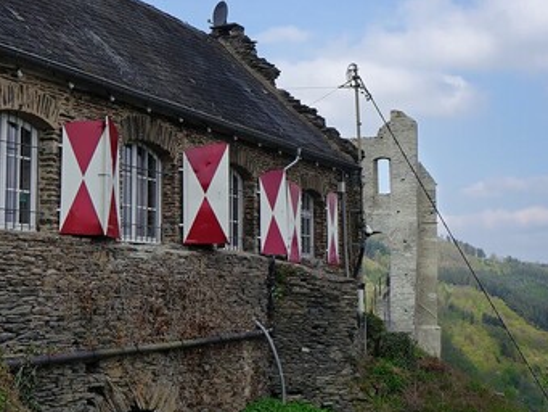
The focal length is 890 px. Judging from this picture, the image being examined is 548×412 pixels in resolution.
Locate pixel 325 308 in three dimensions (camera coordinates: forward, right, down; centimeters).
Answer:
(1497, 87, 172)

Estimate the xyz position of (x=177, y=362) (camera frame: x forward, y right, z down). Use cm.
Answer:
(1237, -134, 217)

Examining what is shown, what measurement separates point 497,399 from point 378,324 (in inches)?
206

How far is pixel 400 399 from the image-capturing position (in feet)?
51.7

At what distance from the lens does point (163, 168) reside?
42.2ft

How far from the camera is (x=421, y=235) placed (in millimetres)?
24507

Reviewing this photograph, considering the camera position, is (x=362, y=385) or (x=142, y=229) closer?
(x=142, y=229)

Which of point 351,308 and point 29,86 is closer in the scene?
point 29,86

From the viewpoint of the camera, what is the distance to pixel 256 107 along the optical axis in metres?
17.1

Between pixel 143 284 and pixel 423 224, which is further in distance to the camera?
pixel 423 224

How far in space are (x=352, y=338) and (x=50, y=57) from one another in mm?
7433

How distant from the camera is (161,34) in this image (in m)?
16.5

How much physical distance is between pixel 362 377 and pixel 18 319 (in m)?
8.31

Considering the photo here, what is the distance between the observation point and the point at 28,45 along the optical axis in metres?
10.5

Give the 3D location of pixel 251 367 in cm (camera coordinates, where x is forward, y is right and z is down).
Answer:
(1427, -36, 259)

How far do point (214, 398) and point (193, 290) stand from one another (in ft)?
5.44

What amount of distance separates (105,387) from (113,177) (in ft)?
8.46

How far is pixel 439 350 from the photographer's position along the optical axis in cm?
2441

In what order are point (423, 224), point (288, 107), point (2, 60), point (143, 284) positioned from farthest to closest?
point (423, 224) → point (288, 107) → point (143, 284) → point (2, 60)

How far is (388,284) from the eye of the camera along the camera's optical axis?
82.2 ft

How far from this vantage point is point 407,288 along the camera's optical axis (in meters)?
24.5

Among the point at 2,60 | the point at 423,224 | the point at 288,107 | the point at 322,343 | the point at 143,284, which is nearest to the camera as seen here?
the point at 2,60

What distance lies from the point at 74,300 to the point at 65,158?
1693 millimetres
